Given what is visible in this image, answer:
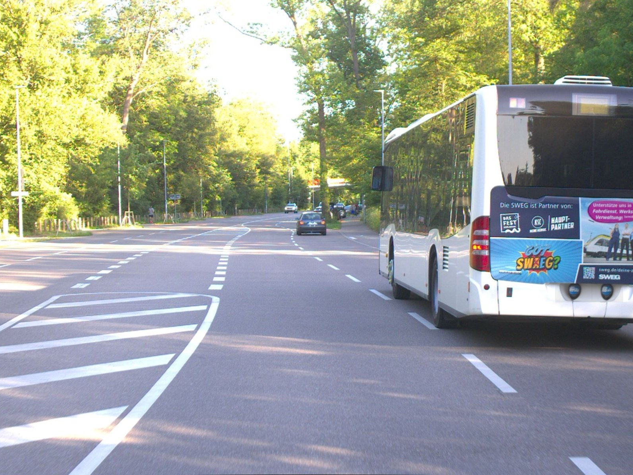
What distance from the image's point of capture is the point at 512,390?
11.6 m

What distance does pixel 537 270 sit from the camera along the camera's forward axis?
1375 cm

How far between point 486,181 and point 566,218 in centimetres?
133

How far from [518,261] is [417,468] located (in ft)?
18.9

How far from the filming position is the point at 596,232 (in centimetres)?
1374

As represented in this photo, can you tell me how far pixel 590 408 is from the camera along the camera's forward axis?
10612 mm

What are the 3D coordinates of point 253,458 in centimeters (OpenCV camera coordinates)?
(-39, 134, 827)

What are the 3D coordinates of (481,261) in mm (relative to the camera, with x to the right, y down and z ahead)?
(1769, 253, 14556)

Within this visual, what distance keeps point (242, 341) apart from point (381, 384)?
151 inches

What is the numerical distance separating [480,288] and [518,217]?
3.76 feet

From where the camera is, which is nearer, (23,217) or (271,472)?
(271,472)

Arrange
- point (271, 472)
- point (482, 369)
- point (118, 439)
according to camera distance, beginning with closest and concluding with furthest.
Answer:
point (271, 472) → point (118, 439) → point (482, 369)

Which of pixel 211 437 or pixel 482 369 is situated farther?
pixel 482 369

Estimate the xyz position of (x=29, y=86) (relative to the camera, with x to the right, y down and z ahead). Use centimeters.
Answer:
(-1652, -861, 7777)

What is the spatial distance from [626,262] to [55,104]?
6847 cm

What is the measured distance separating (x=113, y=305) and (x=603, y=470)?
13.4 metres

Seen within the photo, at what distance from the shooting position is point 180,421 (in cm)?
969

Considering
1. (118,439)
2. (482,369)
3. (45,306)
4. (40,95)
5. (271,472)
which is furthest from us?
(40,95)

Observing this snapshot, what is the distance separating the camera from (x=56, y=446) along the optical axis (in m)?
8.59

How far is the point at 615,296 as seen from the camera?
1373cm

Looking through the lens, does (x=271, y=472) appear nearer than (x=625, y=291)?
Yes

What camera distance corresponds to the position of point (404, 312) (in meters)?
20.1

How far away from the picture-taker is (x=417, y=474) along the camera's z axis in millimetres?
8036
